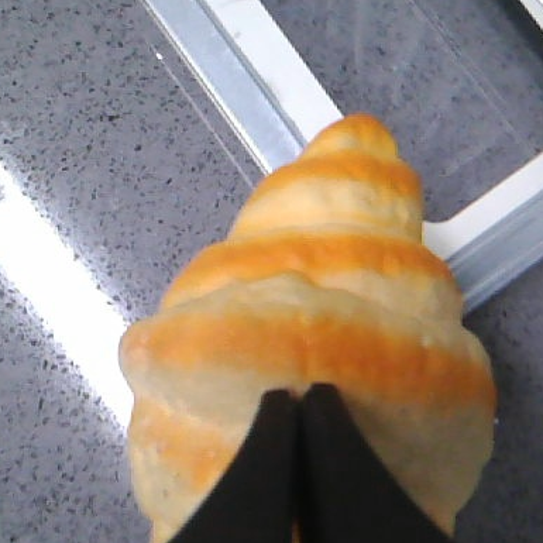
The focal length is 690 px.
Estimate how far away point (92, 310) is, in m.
0.296
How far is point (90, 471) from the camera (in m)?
0.287
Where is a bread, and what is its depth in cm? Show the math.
Location: (323, 288)
Edges: (120, 352), (460, 317)
Size in the image = √((460 − 120)² + (352 − 317)²) = 342 px
True size ≈ 6.8 cm
Depth = focal length × true size ÷ size in the image = 690 × 6.8 ÷ 342 = 13.7 cm
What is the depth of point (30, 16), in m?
0.311
